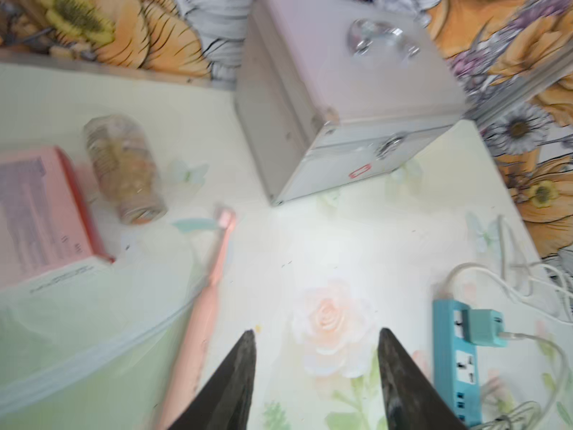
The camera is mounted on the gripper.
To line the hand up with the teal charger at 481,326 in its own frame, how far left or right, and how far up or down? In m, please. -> 0.220 m right, then 0.194 m down
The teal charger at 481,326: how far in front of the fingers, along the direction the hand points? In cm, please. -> 16.1 cm
